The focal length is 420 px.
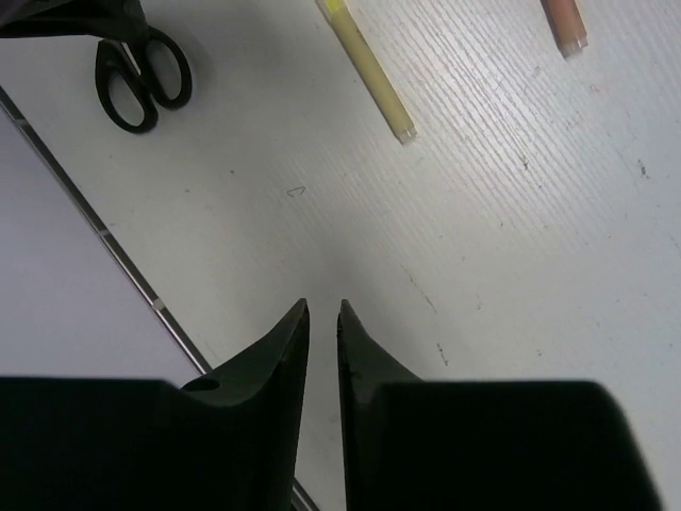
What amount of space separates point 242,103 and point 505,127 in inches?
6.23

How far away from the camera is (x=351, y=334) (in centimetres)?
11.0

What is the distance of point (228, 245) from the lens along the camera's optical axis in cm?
27.9

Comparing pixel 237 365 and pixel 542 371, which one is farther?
pixel 542 371

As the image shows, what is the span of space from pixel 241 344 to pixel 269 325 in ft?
0.088

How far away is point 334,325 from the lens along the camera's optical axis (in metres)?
0.276

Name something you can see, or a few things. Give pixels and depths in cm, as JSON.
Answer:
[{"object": "yellow pencil", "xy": [367, 69], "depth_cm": 23.7}]

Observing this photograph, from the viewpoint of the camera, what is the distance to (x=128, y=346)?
0.308 metres

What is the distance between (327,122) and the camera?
0.251m

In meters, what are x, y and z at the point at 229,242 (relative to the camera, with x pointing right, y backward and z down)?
(-0.074, -0.278, -0.013)

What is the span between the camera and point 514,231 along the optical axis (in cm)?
24.4

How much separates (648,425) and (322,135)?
26.6 cm

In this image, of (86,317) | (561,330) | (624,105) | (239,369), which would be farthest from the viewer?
(86,317)

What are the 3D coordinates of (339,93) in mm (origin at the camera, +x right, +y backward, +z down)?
(-1, -247, -100)

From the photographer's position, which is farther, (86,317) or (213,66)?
(86,317)

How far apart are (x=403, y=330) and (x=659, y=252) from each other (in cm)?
15.2

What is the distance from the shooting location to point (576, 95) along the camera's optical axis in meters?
0.224

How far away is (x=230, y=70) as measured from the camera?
0.256 m
